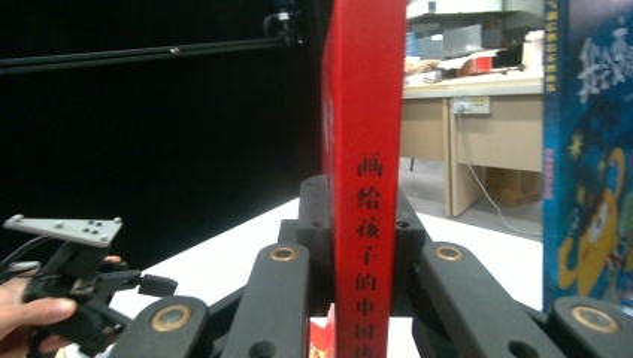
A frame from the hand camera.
how far apart the surface at (418, 146) and the surface at (220, 41)
A rough figure will do. Answer: 1.2m.
Between the surface at (48, 87) and the surface at (399, 90), what's the distance? A rough figure will do. Answer: 1.2m.
What's nearer the camera in this picture, the surface at (415, 146) or the surface at (76, 328)? Answer: The surface at (76, 328).
What's the front-to-back distance from the surface at (48, 87) to the surface at (220, 41), relative to the camera? A rough figure will do. Answer: 0.3m.
What's the depth to the surface at (418, 146)? A rough figure will do. Answer: 1.8m.
Depth reading at the surface at (424, 93)? A rough figure will do. Answer: 1.7m.
